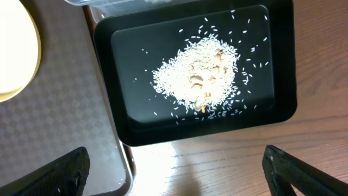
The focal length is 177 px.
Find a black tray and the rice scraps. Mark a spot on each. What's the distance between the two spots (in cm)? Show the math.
Black tray: at (272, 117), depth ~ 28.6 cm
Rice scraps: at (198, 79), depth ~ 28.1 cm
Difference across the image ~ 13.6 cm
Depth difference = 28.6 - 28.1 = 0.5 cm
Distance = sqrt(difference across the image**2 + depth difference**2) = sqrt(13.6**2 + 0.5**2) = 13.6 cm
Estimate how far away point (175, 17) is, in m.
0.267
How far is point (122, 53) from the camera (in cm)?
28.0
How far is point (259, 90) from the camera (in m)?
0.296
